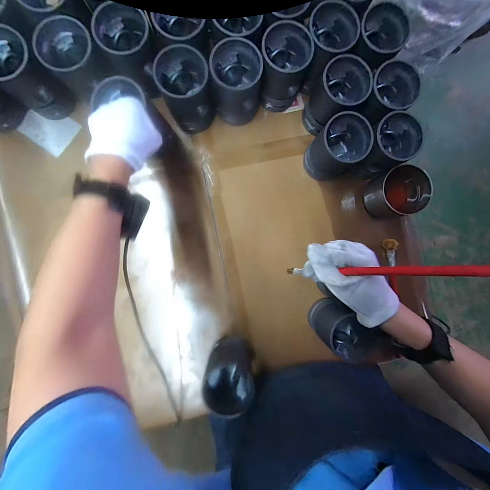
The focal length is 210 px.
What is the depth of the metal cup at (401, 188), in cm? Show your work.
Edges: (362, 192), (432, 192)
True size ~ 15.7 cm
Apparent size = 432 - 362 = 70 px
Depth = focal length * true size / apparent size = 210 * 15.7 / 70 = 47.1 cm
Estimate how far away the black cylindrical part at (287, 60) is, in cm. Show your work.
Edges: (284, 19), (284, 110)
True size ~ 17.9 cm
Apparent size = 110 - 19 = 91 px
Depth = focal length * true size / apparent size = 210 * 17.9 / 91 = 41.3 cm
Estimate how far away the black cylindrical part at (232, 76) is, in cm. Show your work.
Edges: (236, 37), (236, 126)
True size ~ 17.4 cm
Apparent size = 126 - 37 = 89 px
Depth = focal length * true size / apparent size = 210 * 17.4 / 89 = 41.1 cm
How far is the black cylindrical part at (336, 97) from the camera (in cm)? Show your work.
Edges: (359, 57), (314, 135)
True size ~ 18.3 cm
Apparent size = sqrt((359 - 314)**2 + (135 - 57)**2) = 90 px
Depth = focal length * true size / apparent size = 210 * 18.3 / 90 = 42.7 cm
